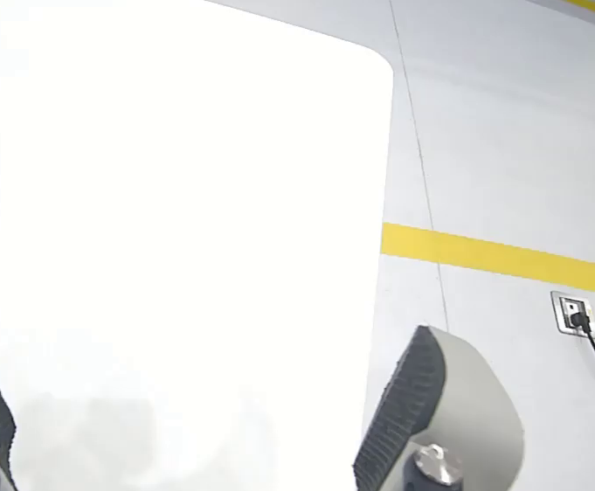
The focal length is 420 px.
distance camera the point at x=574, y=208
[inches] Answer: about 52.5 in
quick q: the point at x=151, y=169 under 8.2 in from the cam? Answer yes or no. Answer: no
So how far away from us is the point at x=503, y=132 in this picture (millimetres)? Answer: about 1421 mm
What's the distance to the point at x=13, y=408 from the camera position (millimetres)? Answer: about 180 mm
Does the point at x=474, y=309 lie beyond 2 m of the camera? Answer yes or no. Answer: no
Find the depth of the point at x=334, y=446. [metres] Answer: about 0.218 m
